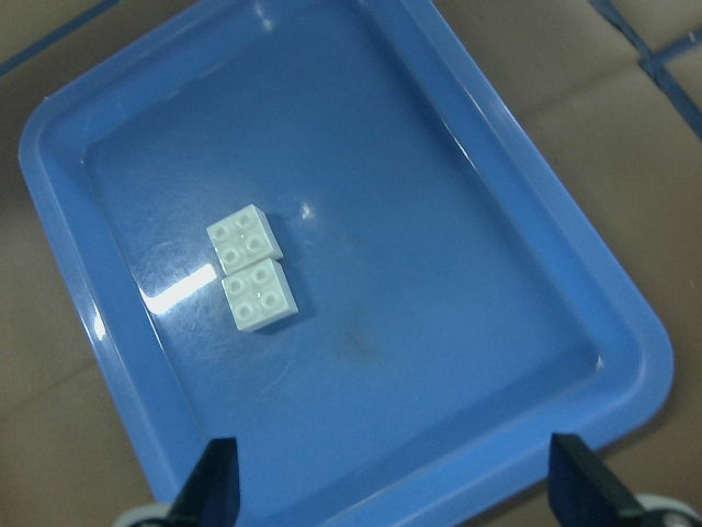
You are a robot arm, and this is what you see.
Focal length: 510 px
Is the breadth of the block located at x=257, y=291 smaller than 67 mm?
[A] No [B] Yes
B
